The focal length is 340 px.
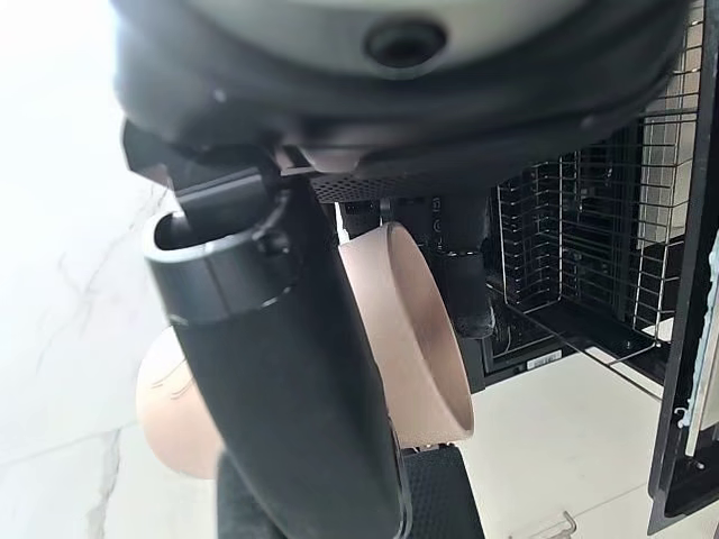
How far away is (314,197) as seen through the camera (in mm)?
65

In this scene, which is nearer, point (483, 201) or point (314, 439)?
point (314, 439)

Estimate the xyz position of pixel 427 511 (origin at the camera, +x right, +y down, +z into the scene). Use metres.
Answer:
(0.020, 0.067, 0.099)

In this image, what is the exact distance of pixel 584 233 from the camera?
462mm

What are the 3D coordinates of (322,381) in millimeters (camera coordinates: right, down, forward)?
(-7, 19, 64)

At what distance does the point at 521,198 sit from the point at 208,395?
1.543 ft

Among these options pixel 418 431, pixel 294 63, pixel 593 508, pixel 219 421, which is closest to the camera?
pixel 294 63

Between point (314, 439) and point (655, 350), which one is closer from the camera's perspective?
point (314, 439)

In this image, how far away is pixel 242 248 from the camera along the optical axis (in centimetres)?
5.4

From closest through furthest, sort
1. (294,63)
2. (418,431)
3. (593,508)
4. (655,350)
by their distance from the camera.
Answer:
(294,63), (418,431), (655,350), (593,508)

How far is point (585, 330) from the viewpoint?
496 mm

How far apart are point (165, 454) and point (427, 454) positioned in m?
0.100

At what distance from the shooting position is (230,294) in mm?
55

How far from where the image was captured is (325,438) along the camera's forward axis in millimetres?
67

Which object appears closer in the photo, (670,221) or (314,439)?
(314,439)

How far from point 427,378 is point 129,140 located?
8.9 centimetres

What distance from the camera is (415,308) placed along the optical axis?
11.8cm

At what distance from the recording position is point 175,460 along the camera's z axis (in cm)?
13.1

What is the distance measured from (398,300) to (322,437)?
1.79 inches

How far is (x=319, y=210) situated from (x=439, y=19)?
0.036 meters

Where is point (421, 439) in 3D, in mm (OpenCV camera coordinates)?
(20, 48, 104)

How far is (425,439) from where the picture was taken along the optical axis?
104 mm
